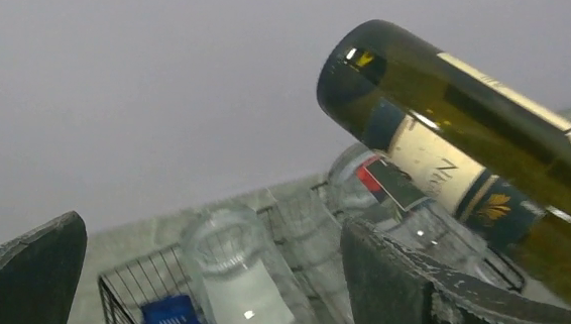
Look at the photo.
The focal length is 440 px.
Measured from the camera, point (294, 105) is 644 mm away.
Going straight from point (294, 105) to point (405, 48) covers 382 mm.
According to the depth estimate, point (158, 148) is 623 mm from the camera.
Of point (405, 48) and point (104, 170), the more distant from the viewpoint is point (104, 170).
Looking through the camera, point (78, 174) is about 611 mm away.
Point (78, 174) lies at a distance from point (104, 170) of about 39 mm.
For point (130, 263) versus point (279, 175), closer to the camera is point (130, 263).
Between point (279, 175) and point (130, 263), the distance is 274 mm.
